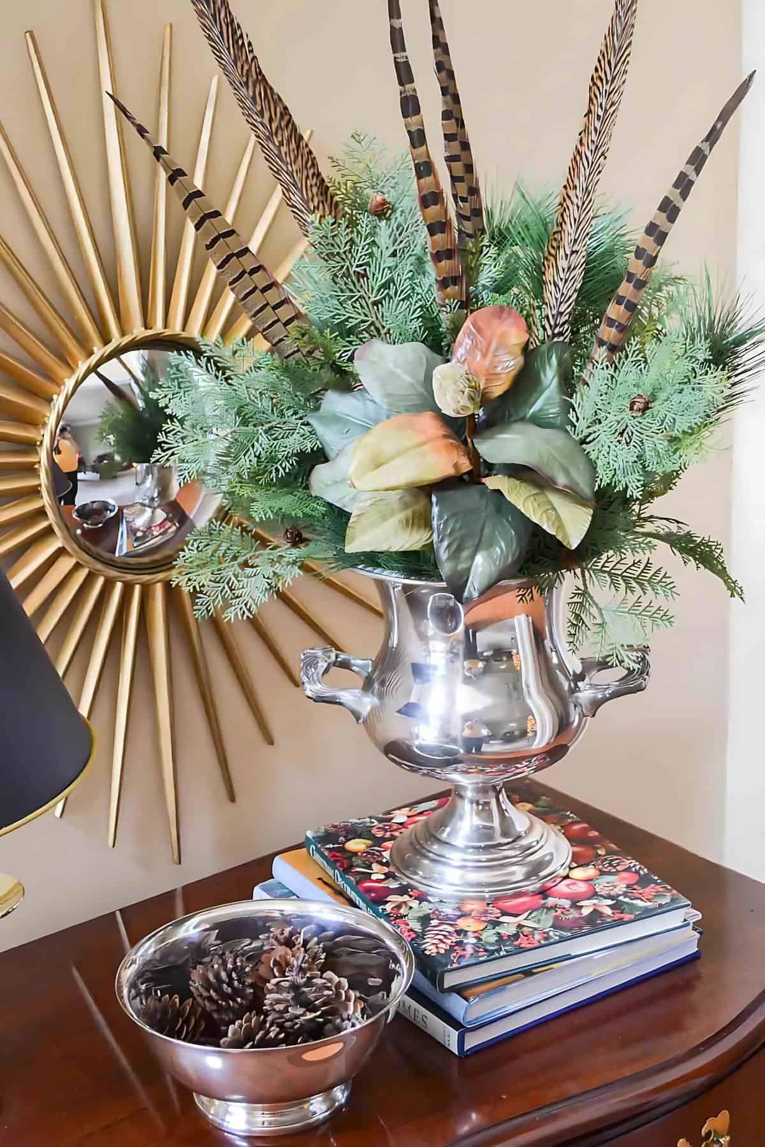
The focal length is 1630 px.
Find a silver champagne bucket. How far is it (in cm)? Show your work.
Position in the image: (473, 725)
Opposite edges: (439, 584), (495, 894)
Span in pixels = sqrt((495 - 439)^2 + (894 - 584)^2) = 315 px
Real span: about 24.8 cm
Depth = focal length * real span / span in pixels = 1630 * 24.8 / 315 = 128.3 cm
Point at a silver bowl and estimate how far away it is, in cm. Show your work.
Position in the image: (264, 1070)
Opposite edges: (138, 944), (349, 1079)
Span in pixels = sqrt((349 - 138)^2 + (1079 - 944)^2) = 250 px
Real span: about 17.0 cm
Depth = focal length * real span / span in pixels = 1630 * 17.0 / 250 = 110.8 cm
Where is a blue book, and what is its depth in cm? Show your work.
Position in the image: (503, 986)
Opposite edges: (252, 894), (693, 952)
Span in pixels = sqrt((693 - 252)^2 + (952 - 894)^2) = 445 px
Real span: about 33.7 cm
Depth = focal length * real span / span in pixels = 1630 * 33.7 / 445 = 123.4 cm
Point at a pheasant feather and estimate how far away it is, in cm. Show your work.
Position in the image: (660, 235)
Opposite edges: (591, 359), (751, 72)
Span in pixels = sqrt((751 - 591)^2 + (359 - 72)^2) = 329 px
Real span: about 23.9 cm
Depth = focal length * real span / span in pixels = 1630 * 23.9 / 329 = 118.4 cm
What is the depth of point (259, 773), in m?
1.56
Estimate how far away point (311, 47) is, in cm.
149.9
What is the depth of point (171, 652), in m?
1.47
